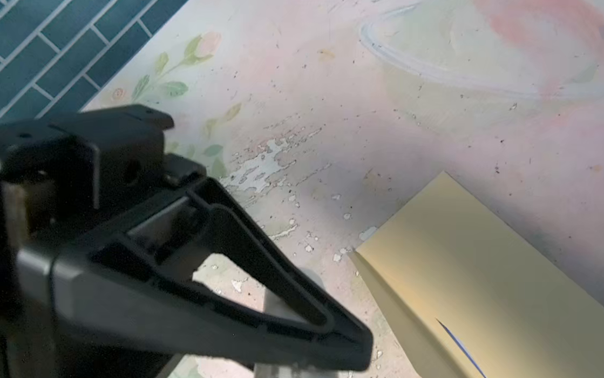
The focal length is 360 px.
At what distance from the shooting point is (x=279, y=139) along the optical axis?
432mm

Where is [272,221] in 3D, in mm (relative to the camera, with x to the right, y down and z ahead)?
(-31, 35, 386)

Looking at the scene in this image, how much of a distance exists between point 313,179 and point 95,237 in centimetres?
31.0

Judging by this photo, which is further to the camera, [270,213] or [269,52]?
[269,52]

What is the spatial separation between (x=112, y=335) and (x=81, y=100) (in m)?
0.665

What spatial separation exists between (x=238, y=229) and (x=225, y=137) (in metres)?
0.349

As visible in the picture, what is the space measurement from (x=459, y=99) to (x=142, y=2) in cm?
53.1

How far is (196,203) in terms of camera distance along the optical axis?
0.124 meters

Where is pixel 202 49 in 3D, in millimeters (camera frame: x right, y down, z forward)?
(-146, -188, 550)

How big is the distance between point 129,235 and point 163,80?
50.6cm

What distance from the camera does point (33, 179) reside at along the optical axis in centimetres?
9.0

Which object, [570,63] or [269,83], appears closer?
[570,63]

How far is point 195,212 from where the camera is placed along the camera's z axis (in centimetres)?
12.4

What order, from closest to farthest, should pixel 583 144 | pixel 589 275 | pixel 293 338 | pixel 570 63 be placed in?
pixel 293 338, pixel 589 275, pixel 583 144, pixel 570 63

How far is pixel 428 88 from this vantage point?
15.67 inches

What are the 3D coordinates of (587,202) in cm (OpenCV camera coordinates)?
(23.1, 1.1, 30.3)

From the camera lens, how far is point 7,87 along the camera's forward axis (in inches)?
21.84

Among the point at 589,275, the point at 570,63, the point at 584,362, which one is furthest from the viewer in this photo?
the point at 570,63

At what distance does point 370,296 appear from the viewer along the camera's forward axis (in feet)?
1.053

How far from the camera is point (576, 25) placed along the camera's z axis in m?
0.377

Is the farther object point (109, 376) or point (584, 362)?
point (584, 362)

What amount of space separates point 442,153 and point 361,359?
294 millimetres

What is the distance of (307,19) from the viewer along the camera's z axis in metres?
0.506
